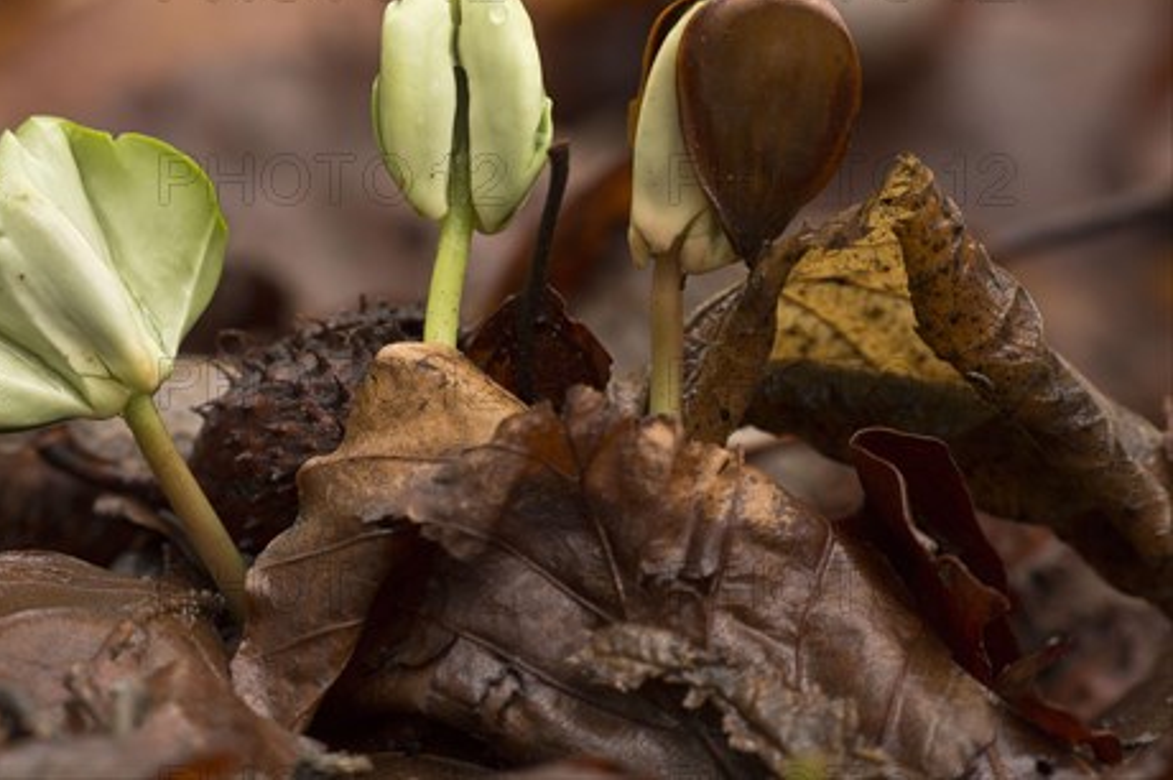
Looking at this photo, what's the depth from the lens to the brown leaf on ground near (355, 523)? 19.8 centimeters.
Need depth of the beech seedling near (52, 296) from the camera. 19.8 centimeters.
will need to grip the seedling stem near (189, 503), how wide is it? 0.2 centimeters.
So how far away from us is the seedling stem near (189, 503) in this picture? 20.7 centimeters.
